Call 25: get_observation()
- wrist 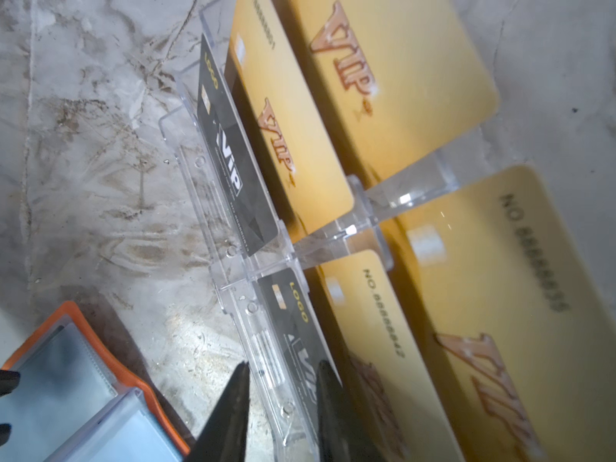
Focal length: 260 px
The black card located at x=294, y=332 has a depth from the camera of 11cm.
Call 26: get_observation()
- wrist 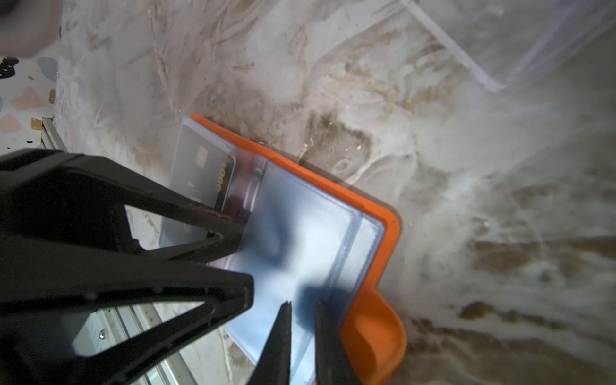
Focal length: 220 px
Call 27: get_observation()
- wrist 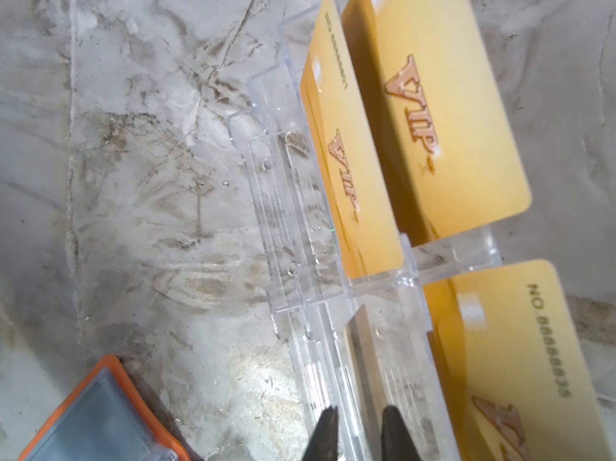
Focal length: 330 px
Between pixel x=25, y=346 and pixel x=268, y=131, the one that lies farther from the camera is pixel x=25, y=346.
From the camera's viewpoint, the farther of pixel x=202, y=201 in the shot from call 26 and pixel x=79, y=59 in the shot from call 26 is pixel x=79, y=59 in the shot from call 26.
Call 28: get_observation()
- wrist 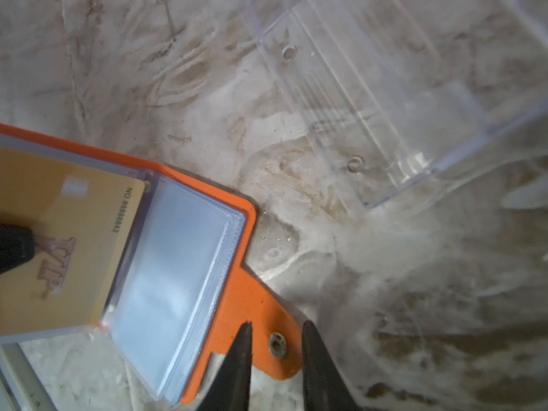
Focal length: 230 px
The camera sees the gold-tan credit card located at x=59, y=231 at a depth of 11cm.
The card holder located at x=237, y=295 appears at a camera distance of 11cm.
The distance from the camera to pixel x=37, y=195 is 10cm.
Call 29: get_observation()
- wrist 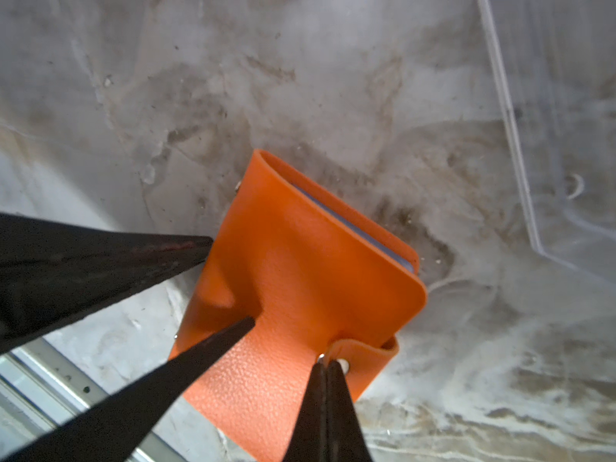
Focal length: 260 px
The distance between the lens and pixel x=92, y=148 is 12cm.
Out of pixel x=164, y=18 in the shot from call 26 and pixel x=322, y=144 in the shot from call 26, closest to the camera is pixel x=322, y=144 in the shot from call 26.
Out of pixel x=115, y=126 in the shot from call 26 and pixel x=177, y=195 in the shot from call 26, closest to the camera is pixel x=177, y=195 in the shot from call 26.
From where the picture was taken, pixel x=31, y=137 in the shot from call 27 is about 27cm away.
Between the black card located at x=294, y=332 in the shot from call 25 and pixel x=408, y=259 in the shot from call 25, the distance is 6cm.
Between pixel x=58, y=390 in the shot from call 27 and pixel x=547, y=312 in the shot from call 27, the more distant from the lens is pixel x=58, y=390 in the shot from call 27.
